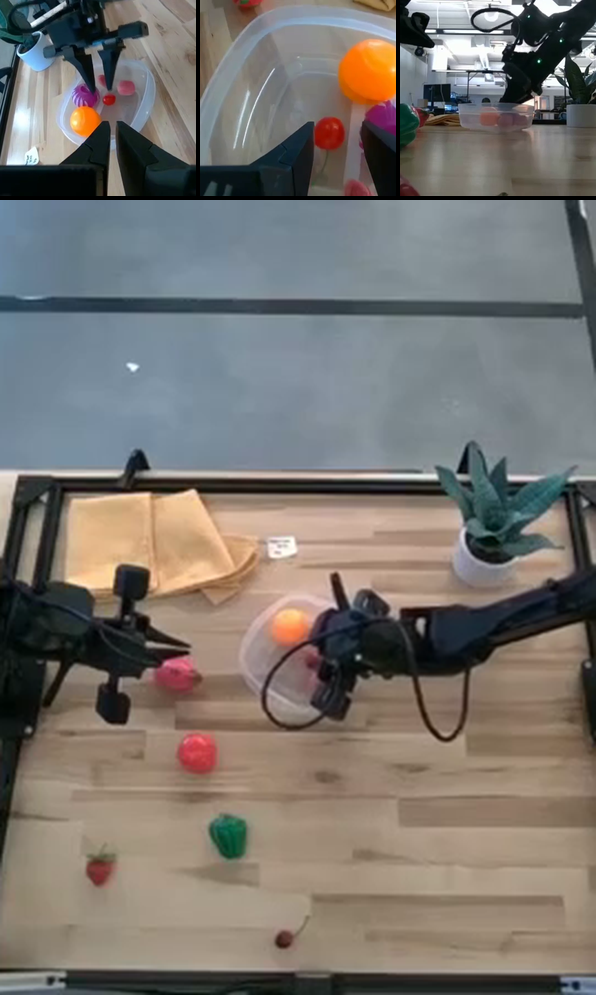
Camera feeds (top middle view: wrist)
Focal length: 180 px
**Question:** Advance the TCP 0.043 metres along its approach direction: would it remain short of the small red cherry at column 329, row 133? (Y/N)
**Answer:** N

